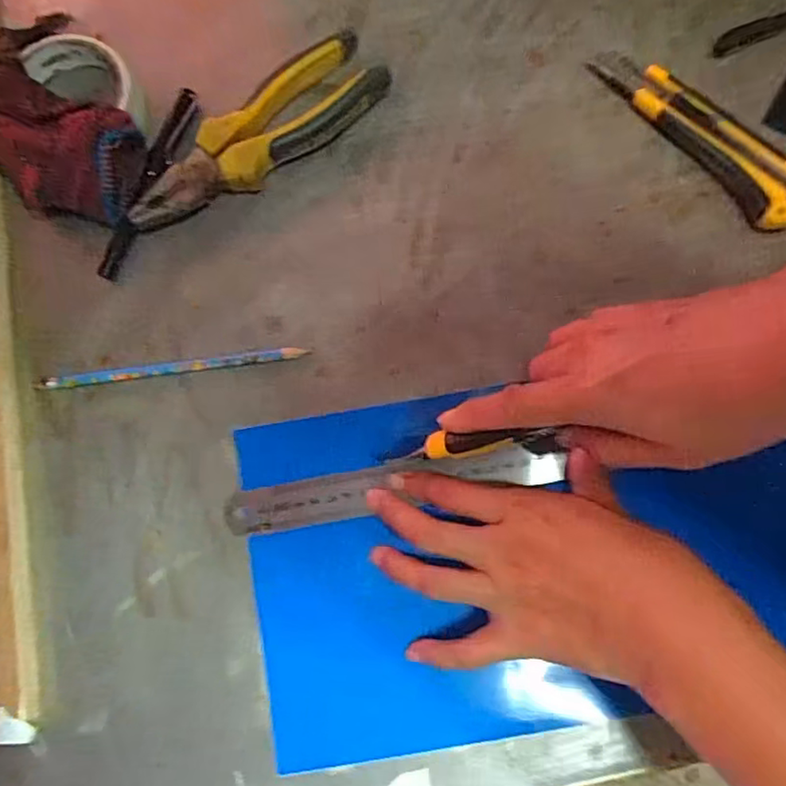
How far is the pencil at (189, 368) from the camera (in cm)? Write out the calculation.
Edges: (36, 385), (309, 352)
Real span across the line of sight ≈ 17.4 cm
Apparent span = √((309 - 36)² + (385 - 352)²) = 275 px
Focal length ≈ 610 px
Depth = focal length · real span / apparent span = 610 · 17.4 / 275 = 38.6 cm
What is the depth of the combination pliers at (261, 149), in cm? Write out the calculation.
Edges: (137, 231), (379, 65)
Real span across the line of sight ≈ 19.3 cm
Apparent span = √((379 - 137)² + (231 - 65)²) = 293 px
Depth = focal length · real span / apparent span = 610 · 19.3 / 293 = 40.2 cm
